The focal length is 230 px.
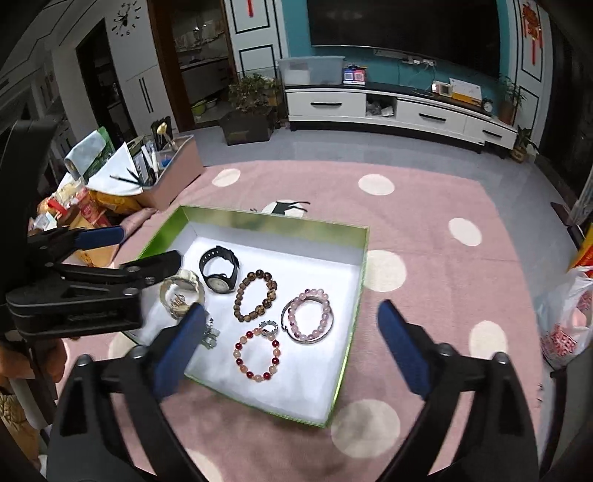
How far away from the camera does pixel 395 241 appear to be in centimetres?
32.0

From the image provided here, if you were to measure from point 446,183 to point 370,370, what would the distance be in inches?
16.16

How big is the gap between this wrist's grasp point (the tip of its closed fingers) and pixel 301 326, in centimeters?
13.7

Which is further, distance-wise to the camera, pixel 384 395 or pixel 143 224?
pixel 143 224

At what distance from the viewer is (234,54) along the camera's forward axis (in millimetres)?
1484

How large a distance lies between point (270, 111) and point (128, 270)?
5.811 ft

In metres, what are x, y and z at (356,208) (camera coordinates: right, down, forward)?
(0.108, -0.056, 0.379)

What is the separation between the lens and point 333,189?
42.0cm

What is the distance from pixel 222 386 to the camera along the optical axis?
207 millimetres

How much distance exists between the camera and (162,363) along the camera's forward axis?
6.6 centimetres

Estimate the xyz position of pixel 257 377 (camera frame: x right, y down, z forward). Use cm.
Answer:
(-3.8, 14.6, 21.1)

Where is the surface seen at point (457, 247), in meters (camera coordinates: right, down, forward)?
(0.261, 0.011, 0.296)

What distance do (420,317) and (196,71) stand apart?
3498 millimetres

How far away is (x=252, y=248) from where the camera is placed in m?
0.336

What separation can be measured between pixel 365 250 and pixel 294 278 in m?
0.109

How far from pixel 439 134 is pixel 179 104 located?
2665 mm

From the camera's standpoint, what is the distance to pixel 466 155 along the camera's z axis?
1340 mm

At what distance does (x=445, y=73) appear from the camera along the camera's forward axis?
118.2 cm

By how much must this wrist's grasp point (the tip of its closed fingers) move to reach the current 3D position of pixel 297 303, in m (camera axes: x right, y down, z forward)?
(0.003, 0.038, 0.134)

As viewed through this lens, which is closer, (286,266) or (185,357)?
(185,357)

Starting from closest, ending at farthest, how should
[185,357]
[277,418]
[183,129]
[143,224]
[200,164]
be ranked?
[185,357] < [277,418] < [143,224] < [200,164] < [183,129]

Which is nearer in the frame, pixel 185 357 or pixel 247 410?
pixel 185 357

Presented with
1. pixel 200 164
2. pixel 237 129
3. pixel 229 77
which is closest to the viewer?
pixel 200 164

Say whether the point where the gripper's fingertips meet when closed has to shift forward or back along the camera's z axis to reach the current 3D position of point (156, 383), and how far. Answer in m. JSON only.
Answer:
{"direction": "back", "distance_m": 0.070}

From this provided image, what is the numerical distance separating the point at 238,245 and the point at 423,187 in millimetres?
370

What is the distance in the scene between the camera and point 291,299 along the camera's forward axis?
277 mm

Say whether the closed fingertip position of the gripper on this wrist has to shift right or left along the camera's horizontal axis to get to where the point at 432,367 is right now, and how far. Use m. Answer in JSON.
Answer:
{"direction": "right", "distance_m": 0.051}
